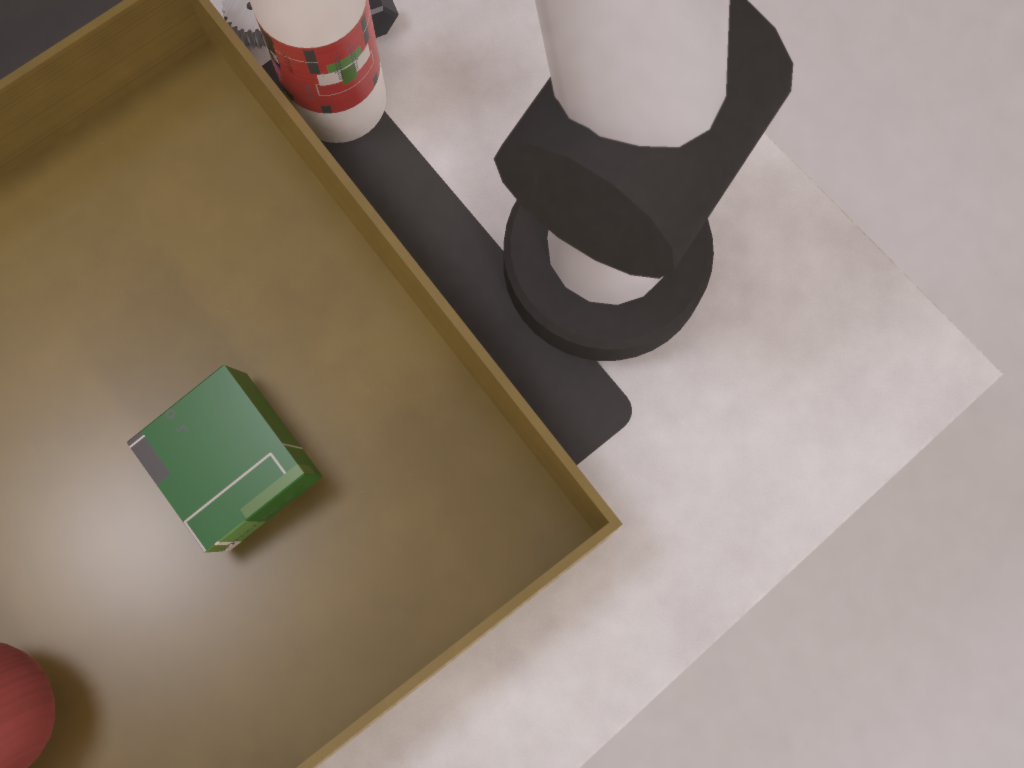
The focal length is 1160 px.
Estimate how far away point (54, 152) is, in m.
0.71
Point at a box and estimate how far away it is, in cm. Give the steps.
Position in the image: (224, 459)
Opposite edges: (178, 400), (268, 519)
Apparent size = √((268 − 178)² + (519 − 400)²) = 149 px
Actual size ≈ 8.1 cm
Depth = focal length × actual size / apparent size = 1160 × 8.1 / 149 = 63.1 cm
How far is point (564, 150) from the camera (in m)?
0.46
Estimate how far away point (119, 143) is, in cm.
70.9
